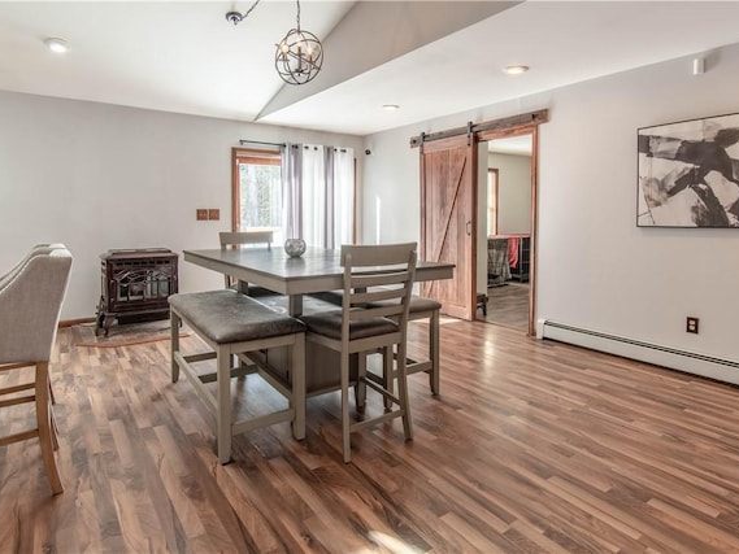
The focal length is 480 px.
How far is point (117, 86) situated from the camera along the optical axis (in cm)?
450

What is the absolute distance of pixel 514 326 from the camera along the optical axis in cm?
488

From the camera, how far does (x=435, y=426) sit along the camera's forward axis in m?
2.54

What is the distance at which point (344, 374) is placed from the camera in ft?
7.17

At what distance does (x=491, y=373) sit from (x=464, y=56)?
2211 mm

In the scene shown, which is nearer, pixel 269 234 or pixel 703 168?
pixel 703 168

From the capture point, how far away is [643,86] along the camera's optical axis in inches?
137

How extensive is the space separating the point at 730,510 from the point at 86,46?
16.1ft

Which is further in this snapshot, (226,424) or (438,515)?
(226,424)

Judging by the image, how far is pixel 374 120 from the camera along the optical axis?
18.1ft

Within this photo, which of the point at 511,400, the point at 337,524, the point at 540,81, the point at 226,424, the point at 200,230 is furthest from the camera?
the point at 200,230

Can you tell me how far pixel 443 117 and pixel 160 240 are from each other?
11.1 feet

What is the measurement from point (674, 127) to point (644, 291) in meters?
1.19

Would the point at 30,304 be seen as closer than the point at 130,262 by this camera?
Yes

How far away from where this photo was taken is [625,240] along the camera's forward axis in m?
3.69

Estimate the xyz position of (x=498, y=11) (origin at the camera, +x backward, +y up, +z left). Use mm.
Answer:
(-2581, 1435, -694)

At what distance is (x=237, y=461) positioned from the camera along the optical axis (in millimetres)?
2194

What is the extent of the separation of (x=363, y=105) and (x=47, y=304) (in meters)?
3.64

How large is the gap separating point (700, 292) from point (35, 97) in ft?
19.2

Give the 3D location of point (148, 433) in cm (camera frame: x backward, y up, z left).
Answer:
(-247, -79, 111)

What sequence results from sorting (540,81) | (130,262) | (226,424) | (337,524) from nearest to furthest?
(337,524) < (226,424) < (540,81) < (130,262)

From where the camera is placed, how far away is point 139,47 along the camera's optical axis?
3.91 metres

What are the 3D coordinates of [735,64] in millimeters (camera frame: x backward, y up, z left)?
(-3004, 1356, -2333)
